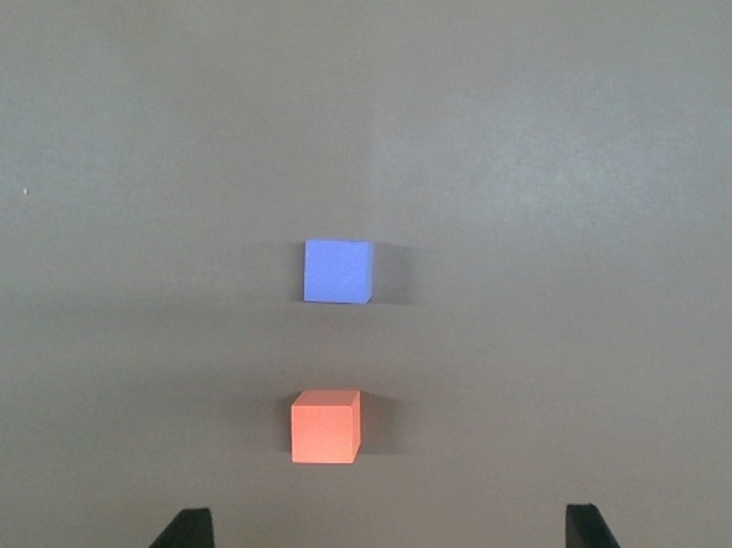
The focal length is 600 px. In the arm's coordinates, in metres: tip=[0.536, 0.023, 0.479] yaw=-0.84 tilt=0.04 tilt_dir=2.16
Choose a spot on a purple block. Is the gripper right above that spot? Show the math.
Purple block: at (337, 270)
Going straight down, the gripper lands at: (434, 305)
Offset right in the picture ~ -0.092 m
Offset up in the picture ~ 0.042 m
Picture right, in the arm's axes = (cos(yaw), sin(yaw)) = (cos(-0.84), sin(-0.84)) = (0.667, -0.745)
Picture up, in the arm's axes = (-sin(yaw), cos(yaw)) = (0.745, 0.667)
Move = offset right * picture right + offset up * picture up = -0.092 * (0.667, -0.745) + 0.042 * (0.745, 0.667) = (-0.030, 0.097) m
Goal = tip + move = (0.536, 0.023) + (-0.030, 0.097) = (0.506, 0.120) m
Distance to move = sqrt((-0.030)**2 + 0.097**2) = 0.102 m
Lined up (within 0.02 m)? 0.102 >= 0.02, so no
